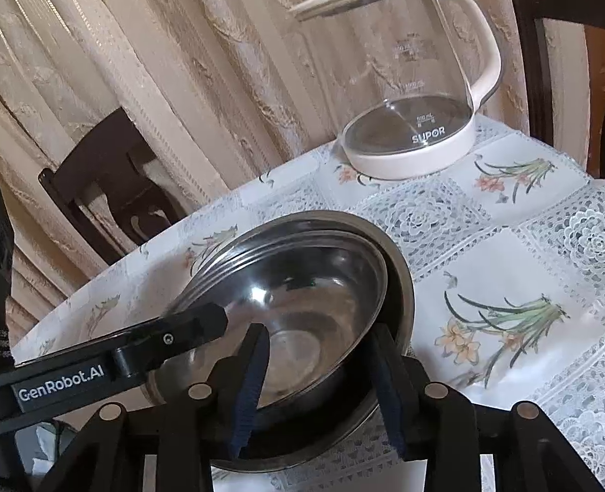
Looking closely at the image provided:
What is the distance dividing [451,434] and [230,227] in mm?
335

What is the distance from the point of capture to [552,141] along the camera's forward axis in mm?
314

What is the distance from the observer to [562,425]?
9.3 cm

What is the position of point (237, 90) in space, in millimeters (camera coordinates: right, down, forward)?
(-128, -297, 539)

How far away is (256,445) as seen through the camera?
11.8 cm

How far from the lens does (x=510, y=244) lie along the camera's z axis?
0.594 ft

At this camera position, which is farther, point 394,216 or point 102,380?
point 394,216

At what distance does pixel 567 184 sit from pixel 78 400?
329 mm

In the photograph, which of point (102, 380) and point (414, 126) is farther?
point (414, 126)

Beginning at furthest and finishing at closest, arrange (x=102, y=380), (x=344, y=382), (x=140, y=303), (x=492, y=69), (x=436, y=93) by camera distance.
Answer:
(x=140, y=303), (x=436, y=93), (x=492, y=69), (x=344, y=382), (x=102, y=380)

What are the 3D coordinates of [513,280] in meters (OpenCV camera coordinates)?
(0.131, 0.021, 0.163)

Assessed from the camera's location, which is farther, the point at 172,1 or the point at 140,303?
the point at 172,1

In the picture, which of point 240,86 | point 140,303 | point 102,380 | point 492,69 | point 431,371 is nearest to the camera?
point 102,380

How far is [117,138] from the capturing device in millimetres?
559

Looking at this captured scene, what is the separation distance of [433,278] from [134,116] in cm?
52.9

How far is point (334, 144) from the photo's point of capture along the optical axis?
0.388m

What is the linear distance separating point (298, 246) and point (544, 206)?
7.46 inches

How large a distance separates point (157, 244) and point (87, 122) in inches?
16.35

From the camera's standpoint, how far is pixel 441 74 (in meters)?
0.278

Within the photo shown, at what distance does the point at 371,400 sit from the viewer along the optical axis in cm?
11.6

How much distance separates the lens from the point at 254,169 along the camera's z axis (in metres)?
0.572

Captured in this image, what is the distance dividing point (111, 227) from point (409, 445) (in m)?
0.859

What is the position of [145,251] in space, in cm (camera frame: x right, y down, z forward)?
(-22.7, 0.7, 41.2)
